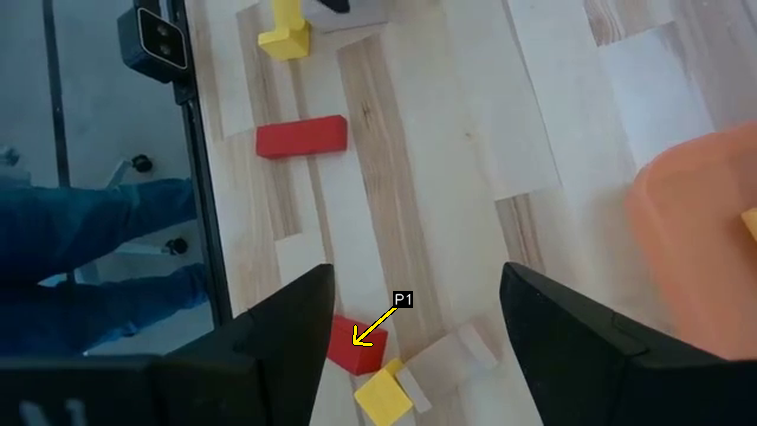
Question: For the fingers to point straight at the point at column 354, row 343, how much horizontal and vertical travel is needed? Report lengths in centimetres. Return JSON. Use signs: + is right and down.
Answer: {"right_cm": -3.1, "down_cm": 12.7}

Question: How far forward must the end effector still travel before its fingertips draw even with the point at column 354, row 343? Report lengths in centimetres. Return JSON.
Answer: {"estimate_cm": 12.9}

